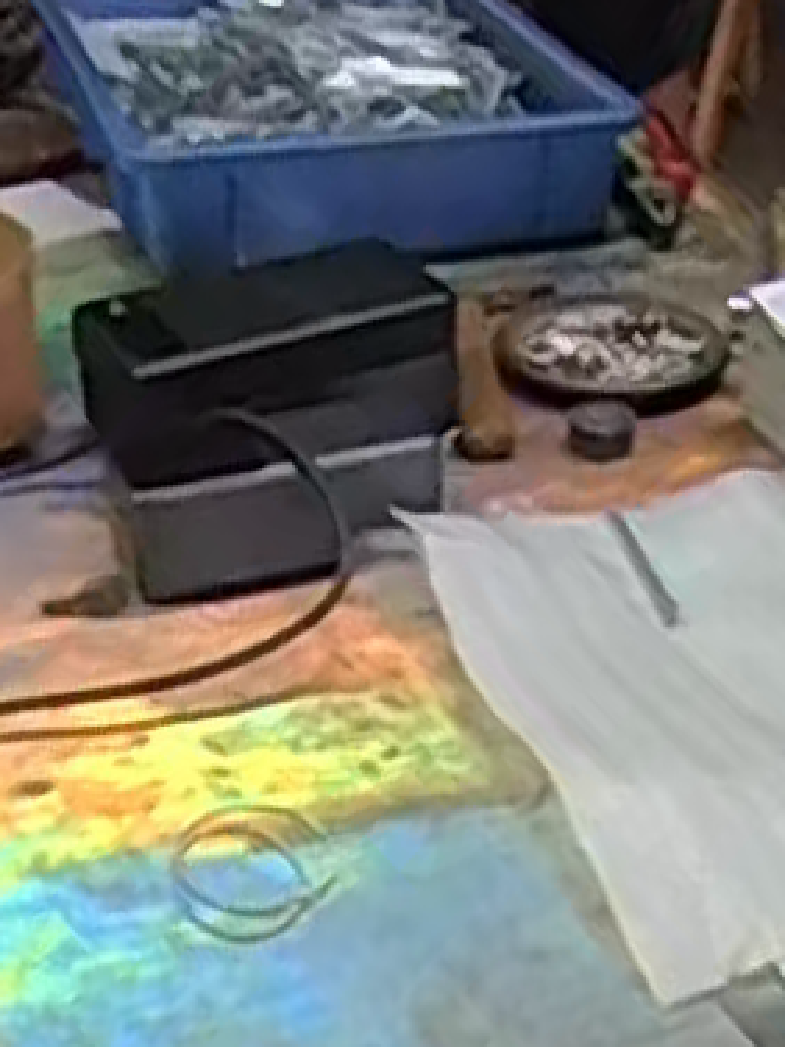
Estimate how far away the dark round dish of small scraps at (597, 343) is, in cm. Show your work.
Edge pixels: (496, 338), (729, 358)
Actual span ≈ 11.7 cm
Span in the image = sqrt((729 - 496)^2 + (358 - 338)^2) = 234 px
Focal length ≈ 1960 px
Distance = focal length * actual span / span in the image = 1960 * 11.7 / 234 = 98.0 cm
